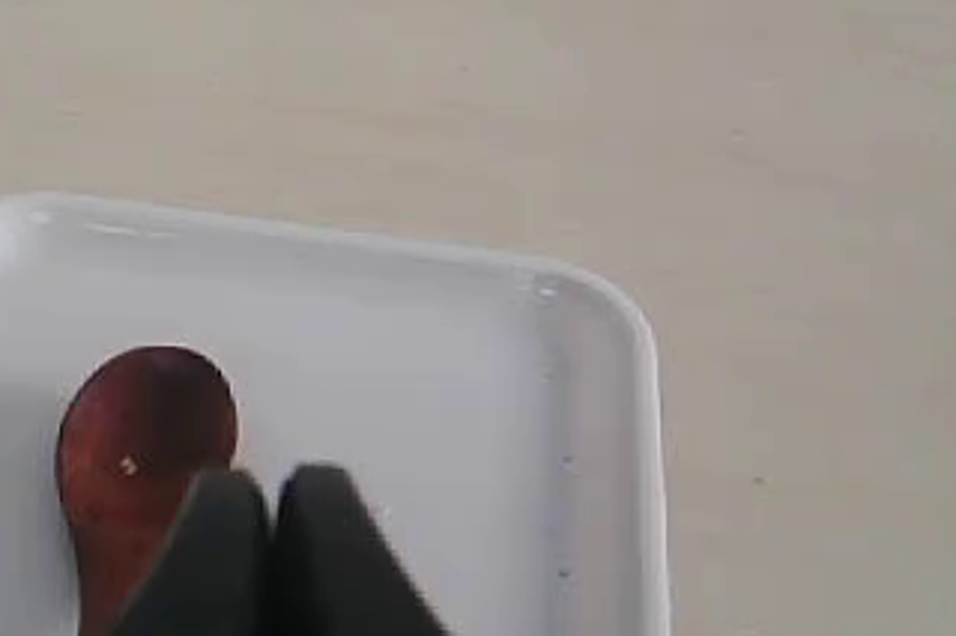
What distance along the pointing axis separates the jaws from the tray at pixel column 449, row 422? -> 22.9 cm
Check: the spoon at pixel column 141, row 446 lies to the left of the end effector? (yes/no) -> yes
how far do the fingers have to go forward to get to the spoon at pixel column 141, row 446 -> 19.7 cm
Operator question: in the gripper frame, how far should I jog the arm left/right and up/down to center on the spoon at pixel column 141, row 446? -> left 3.2 cm; down 10.6 cm
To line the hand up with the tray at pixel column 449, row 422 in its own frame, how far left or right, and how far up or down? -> right 4.3 cm; down 11.8 cm
